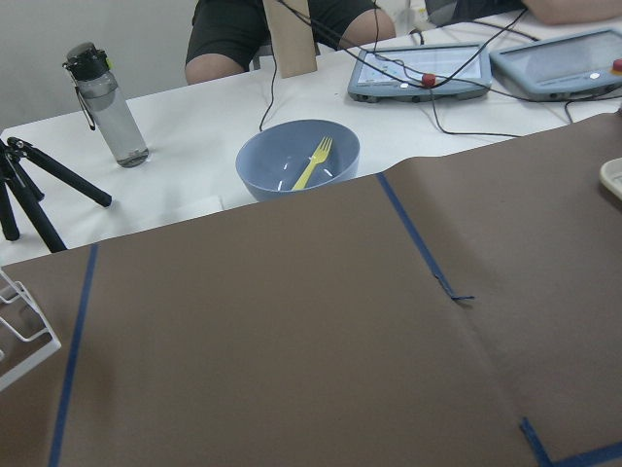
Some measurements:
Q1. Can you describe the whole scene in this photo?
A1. A brown covering marked with strips of blue tape fills the foreground, with part of a white rack at the left edge. Behind it, a white table holds a clear bottle with a black lid, a blue bowl with a yellow fork in it, black tripod legs, and pale blue devices with dark cables. A person in black shorts is partly visible at the back.

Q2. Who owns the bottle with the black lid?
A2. The photo can't show who owns the bottle.

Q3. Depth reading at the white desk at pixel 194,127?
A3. 993 mm

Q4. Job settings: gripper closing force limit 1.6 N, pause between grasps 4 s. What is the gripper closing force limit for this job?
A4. The gripper closing force limit is 1.6 N.

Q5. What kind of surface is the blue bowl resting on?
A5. A white tabletop

